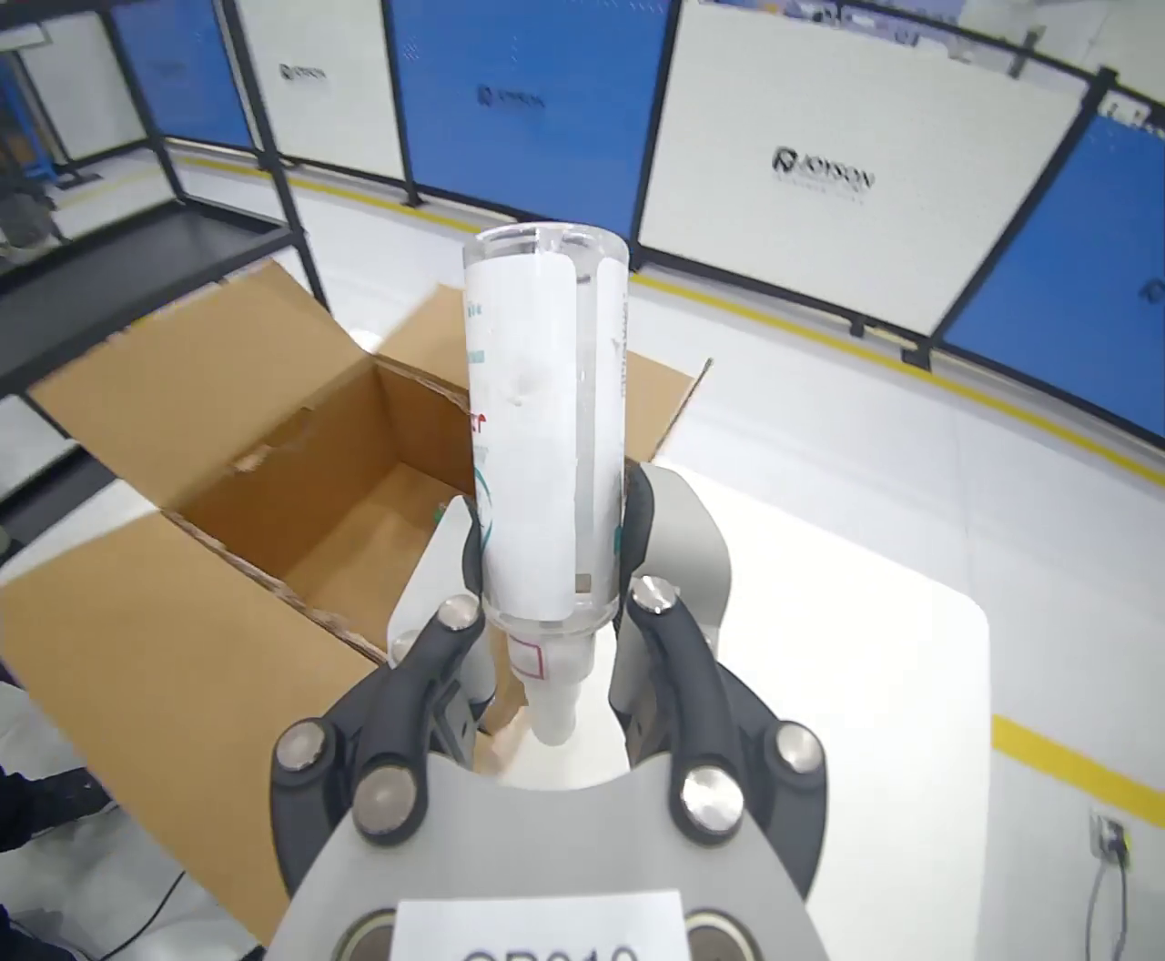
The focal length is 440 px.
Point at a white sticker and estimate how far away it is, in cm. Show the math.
Location: (541, 924)
Edge pixels: (394, 925), (684, 925)
Size in the image = 684 - 394 = 290 px
Actual size: about 3.2 cm
Distance = focal length * actual size / size in the image = 440 * 3.2 / 290 = 4.9 cm
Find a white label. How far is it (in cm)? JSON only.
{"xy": [523, 428], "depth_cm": 9.4}
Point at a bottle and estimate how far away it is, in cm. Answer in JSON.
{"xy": [596, 364], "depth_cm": 9.4}
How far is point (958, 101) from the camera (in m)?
1.413
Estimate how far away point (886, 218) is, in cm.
176.7
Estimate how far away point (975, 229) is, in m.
1.632
